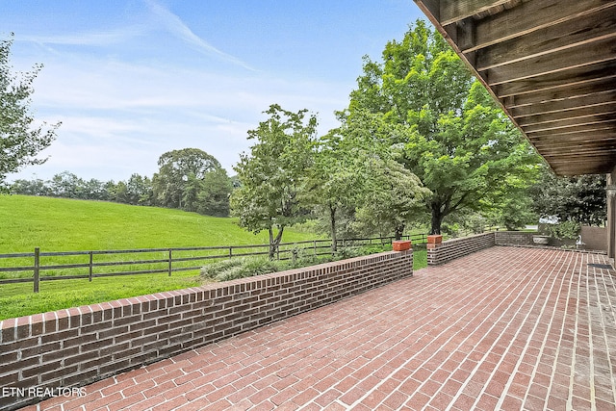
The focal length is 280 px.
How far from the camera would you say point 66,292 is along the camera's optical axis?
6.47 meters

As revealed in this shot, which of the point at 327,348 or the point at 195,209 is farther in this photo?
the point at 195,209

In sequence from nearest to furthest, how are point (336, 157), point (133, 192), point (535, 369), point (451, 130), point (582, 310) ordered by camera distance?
point (535, 369), point (582, 310), point (336, 157), point (451, 130), point (133, 192)

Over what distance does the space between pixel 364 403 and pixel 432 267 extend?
20.3ft

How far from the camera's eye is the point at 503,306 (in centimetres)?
445

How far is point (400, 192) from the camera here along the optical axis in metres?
10.5

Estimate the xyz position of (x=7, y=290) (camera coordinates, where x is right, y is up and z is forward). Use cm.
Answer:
(-840, -236, 782)

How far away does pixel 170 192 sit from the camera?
44.0m

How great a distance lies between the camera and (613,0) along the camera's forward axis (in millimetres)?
1644

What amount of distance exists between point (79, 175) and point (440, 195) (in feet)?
209

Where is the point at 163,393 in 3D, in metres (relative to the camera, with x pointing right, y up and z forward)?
(-1.12, -1.45, 2.16)

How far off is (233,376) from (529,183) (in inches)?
768

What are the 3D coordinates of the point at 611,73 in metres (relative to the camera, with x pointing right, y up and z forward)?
(2.73, 1.19, 2.52)

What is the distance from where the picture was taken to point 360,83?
556 inches

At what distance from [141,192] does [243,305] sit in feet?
183

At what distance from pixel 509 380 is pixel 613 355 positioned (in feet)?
4.93

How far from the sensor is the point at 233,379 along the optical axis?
2.37 m

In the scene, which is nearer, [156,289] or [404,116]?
[156,289]

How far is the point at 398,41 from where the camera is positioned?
1368 centimetres

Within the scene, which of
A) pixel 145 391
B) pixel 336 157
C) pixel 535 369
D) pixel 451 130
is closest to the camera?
pixel 145 391

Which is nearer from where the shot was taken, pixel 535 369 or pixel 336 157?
pixel 535 369

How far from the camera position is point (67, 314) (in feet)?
7.27

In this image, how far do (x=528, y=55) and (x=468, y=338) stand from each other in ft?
9.67
